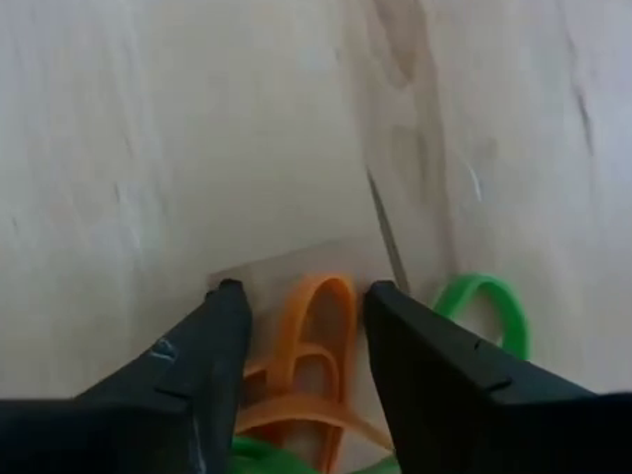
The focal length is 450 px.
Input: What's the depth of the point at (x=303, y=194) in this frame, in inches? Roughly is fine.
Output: The depth is 4 inches.
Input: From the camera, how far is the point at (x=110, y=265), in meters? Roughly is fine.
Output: Somewhere near 0.10 meters.
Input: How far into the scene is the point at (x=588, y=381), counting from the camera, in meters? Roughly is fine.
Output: Around 0.11 meters.
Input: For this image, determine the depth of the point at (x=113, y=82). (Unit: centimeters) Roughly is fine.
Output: 10 centimeters.
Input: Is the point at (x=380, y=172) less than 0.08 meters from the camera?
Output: No
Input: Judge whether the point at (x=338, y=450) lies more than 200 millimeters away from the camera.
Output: No
